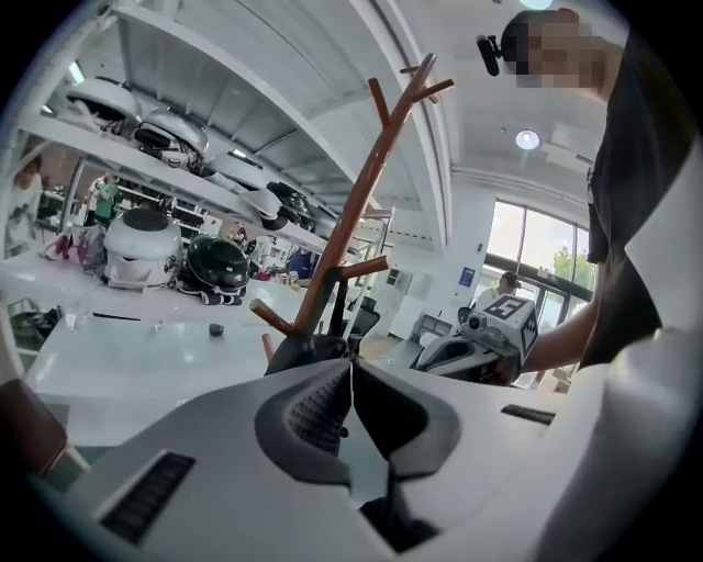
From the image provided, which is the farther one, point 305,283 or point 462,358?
point 305,283

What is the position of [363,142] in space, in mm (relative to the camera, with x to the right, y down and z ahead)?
(138, -1820, 1816)

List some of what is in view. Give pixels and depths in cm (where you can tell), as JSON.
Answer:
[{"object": "backpack", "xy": [302, 351]}, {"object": "rack", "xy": [368, 175], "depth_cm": 24.1}]

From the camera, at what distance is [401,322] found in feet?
14.95

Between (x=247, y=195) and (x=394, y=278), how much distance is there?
453.6 centimetres

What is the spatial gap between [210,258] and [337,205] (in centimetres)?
125.2

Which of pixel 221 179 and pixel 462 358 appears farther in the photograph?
pixel 221 179

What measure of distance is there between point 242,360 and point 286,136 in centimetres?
130.2

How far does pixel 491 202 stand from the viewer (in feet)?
12.66

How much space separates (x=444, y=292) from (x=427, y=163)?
3535 millimetres

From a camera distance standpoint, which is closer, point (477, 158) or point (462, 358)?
point (462, 358)

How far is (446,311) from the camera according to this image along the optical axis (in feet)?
13.40

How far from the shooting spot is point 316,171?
3.259ft

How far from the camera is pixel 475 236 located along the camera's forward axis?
13.104 ft

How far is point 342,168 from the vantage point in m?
0.82

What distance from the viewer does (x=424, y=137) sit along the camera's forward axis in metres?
1.28

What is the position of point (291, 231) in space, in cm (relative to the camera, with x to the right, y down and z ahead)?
(-26.8, -21.6, 69.0)

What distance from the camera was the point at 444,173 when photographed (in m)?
1.93
